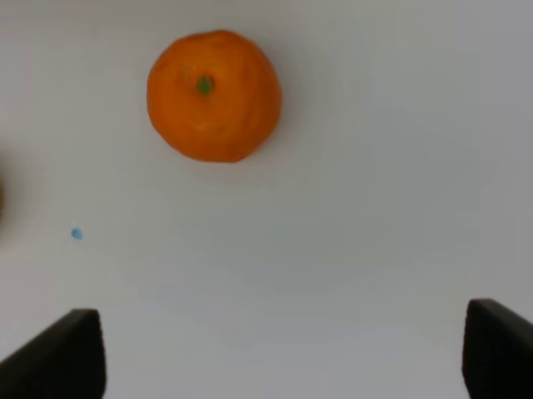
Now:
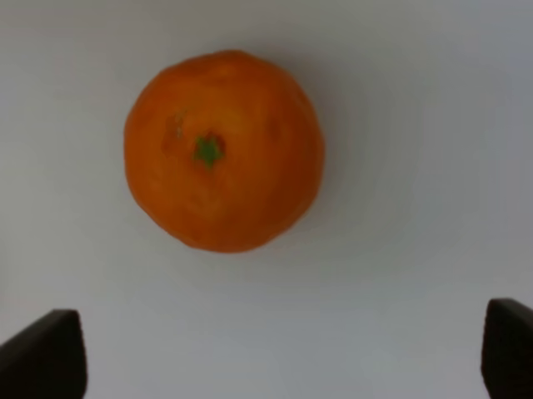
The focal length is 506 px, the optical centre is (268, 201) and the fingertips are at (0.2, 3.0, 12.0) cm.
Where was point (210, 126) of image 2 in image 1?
[206, 69]
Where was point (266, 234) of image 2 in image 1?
[242, 149]
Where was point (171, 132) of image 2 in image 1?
[181, 74]
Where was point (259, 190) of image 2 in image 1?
[236, 111]
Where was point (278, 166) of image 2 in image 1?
[248, 95]
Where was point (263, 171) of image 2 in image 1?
[238, 98]
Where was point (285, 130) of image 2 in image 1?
[251, 72]
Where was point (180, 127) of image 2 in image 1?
[186, 71]
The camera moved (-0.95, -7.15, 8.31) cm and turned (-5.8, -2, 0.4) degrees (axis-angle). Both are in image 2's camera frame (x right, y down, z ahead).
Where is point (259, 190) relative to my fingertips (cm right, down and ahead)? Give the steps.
In image 1: (236, 111)
Lens distortion: small
Corrected for the turn = (236, 111) rotated by (5.8, 2, -0.4) degrees = (252, 57)
Disparity in y = 57 - 190 = -133 px
Pixels from centre = 57 - 201 = -144 px
Depth = (focal length * move down - pixels from centre * move ahead) / disparity = (506 * (-7.15) - (-144) * 8.31) / (-133) = (-3617.9 - (-1196.64)) / (-133) = -2421.26 / (-133) = 18.2 cm
Right of the camera = (x - centre x) * depth / focal length = (259 - 268) * 18.2 / 506 = -0.3 cm
Down from the camera = (y - centre y) * depth / focal length = (190 - 201) * 18.2 / 506 = -0.4 cm
From the fingertips = (right, down, depth) - fingertips = (-0.3, -0.4, 18.2) - (0.2, 3.0, 12.0) = (-0.5, -3.4, 6.2) cm
Is that point where the fingertips would close? no
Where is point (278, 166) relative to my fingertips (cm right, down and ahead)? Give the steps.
In image 1: (248, 95)
Lens distortion: small
Corrected for the turn = (248, 95) rotated by (5.8, 2, -0.4) degrees = (264, 40)
Disparity in y = 40 - 166 = -126 px
Pixels from centre = 40 - 201 = -161 px
Depth = (focal length * move down - pixels from centre * move ahead) / disparity = (506 * (-7.15) - (-161) * 8.31) / (-126) = (-3617.9 - (-1337.91)) / (-126) = -2279.99 / (-126) = 18.1 cm
Right of the camera = (x - centre x) * depth / focal length = (278 - 268) * 18.1 / 506 = 0.4 cm
Down from the camera = (y - centre y) * depth / focal length = (166 - 201) * 18.1 / 506 = -1.3 cm
From the fingertips = (right, down, depth) - fingertips = (0.4, -1.3, 18.1) - (0.2, 3.0, 12.0) = (0.2, -4.3, 6.1) cm
Is that point where the fingertips would close? no
